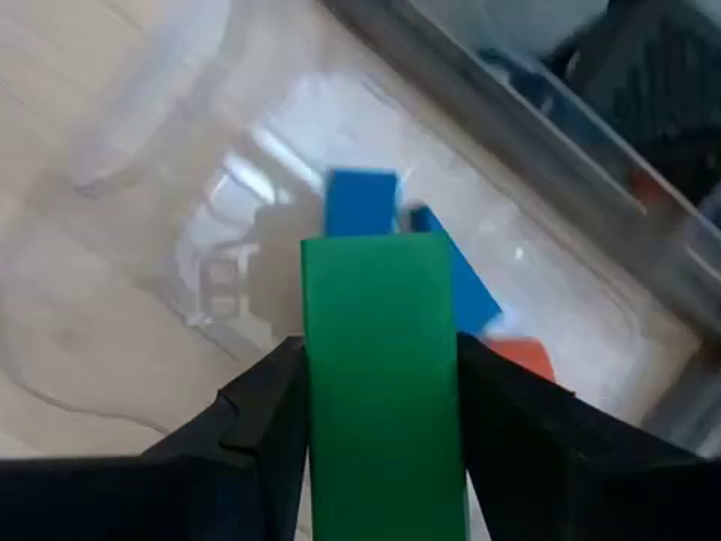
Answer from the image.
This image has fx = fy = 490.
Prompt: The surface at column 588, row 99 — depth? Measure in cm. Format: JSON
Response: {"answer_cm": 23.9}

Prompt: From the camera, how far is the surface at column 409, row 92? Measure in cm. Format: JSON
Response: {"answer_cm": 23.9}

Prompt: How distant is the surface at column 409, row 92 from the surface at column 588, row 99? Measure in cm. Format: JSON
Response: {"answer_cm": 8.6}

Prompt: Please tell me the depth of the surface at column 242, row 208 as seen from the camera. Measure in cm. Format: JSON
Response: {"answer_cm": 23.1}

